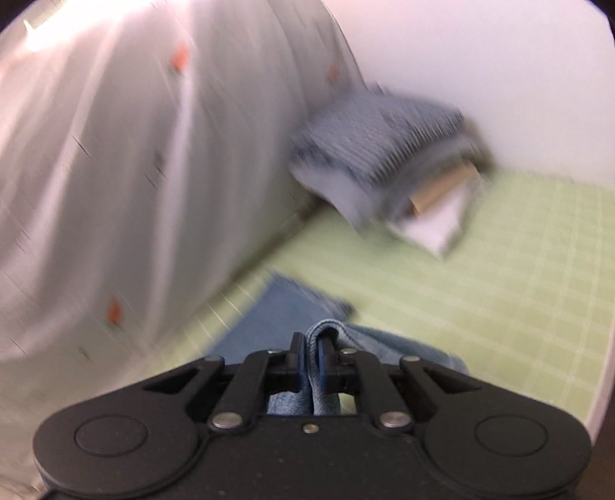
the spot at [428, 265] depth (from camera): 41 cm
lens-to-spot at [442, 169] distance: 41 cm
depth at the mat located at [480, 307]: 31 cm
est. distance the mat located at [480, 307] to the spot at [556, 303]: 11 cm
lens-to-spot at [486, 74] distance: 41 cm
